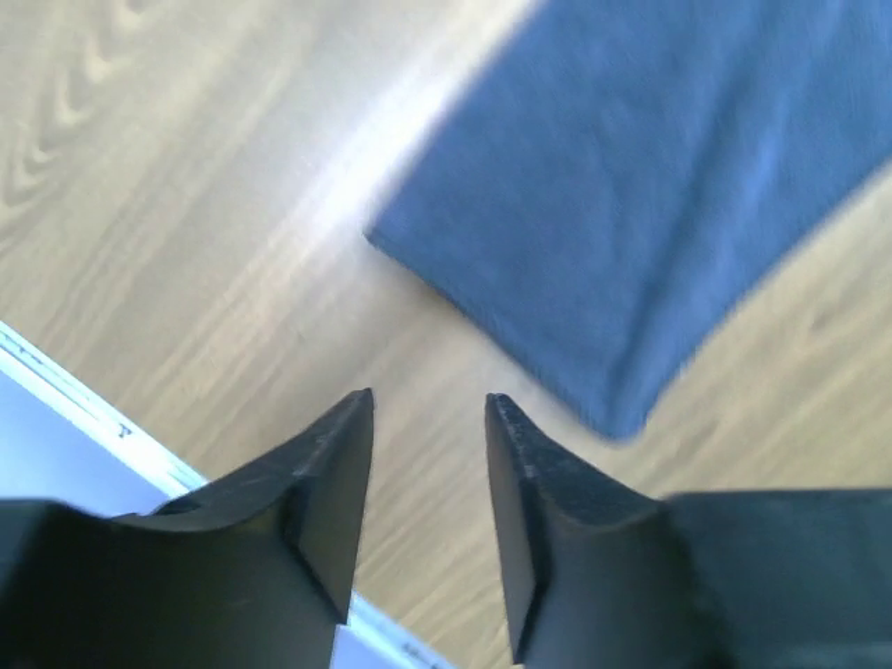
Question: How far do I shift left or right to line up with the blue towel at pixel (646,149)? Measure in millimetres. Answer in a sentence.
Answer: The horizontal offset in the image from the tool tip to the blue towel is 80 millimetres right.

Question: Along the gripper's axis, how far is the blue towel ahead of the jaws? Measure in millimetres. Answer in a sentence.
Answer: Looking down the gripper's axis, the fingertips are behind the blue towel by 104 millimetres.

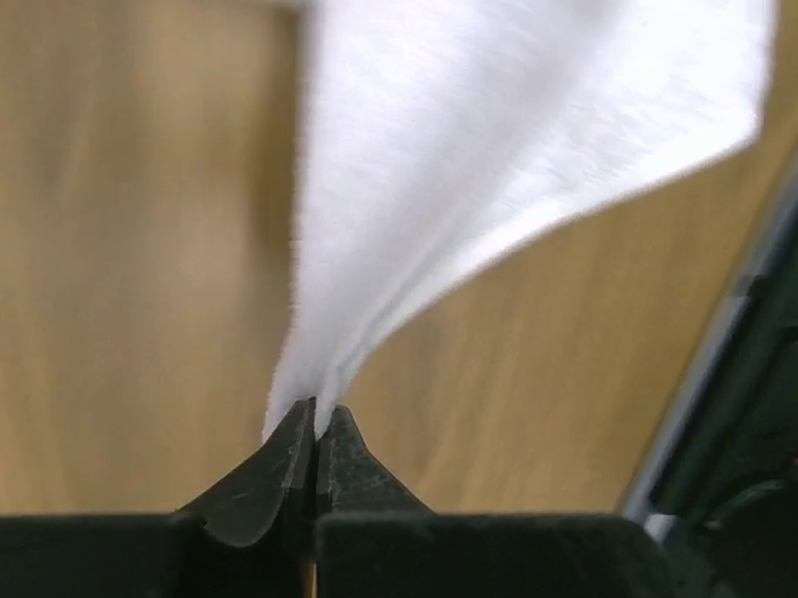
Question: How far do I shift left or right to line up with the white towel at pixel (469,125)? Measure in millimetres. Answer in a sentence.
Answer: The horizontal offset in the image from the tool tip to the white towel is 44 millimetres right.

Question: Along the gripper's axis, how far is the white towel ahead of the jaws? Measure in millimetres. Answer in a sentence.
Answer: Looking down the gripper's axis, the fingertips are behind the white towel by 77 millimetres.

